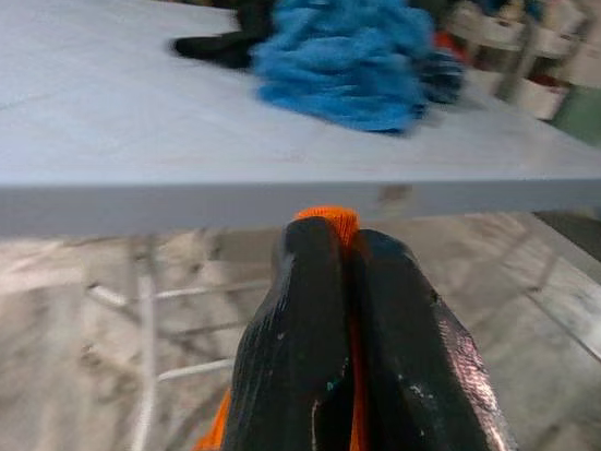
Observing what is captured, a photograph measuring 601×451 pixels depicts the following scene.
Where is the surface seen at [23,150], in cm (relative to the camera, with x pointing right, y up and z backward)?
(-20.4, 5.5, -32.9)

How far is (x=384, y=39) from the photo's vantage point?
0.48 metres

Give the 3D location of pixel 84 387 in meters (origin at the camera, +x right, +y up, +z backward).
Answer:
(-0.456, -0.341, -0.953)

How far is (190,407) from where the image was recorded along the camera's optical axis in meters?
0.95

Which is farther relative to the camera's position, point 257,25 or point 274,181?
point 257,25

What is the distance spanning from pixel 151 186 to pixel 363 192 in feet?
0.56

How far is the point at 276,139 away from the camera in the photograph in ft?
1.36

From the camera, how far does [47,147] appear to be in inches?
13.32

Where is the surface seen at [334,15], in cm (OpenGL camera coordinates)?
(3.9, 24.5, -51.3)

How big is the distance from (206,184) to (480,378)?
0.30m

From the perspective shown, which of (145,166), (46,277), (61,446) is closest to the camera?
(145,166)

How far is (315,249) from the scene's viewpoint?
3.16 inches

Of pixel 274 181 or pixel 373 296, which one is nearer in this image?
pixel 373 296

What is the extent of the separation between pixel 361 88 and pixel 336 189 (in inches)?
6.89

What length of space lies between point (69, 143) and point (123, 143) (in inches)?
1.56

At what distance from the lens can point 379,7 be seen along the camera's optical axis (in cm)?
51.9

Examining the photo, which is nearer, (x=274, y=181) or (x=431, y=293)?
(x=431, y=293)

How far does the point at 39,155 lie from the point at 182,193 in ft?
0.35

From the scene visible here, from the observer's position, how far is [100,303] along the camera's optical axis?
3.746 ft

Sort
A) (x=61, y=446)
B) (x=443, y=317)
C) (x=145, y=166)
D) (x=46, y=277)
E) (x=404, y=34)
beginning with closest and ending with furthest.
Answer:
(x=443, y=317) < (x=145, y=166) < (x=404, y=34) < (x=61, y=446) < (x=46, y=277)

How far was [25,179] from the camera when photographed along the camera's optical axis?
0.976 ft

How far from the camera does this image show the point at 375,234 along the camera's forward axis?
0.09 metres

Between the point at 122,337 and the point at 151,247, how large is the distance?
39.0 centimetres
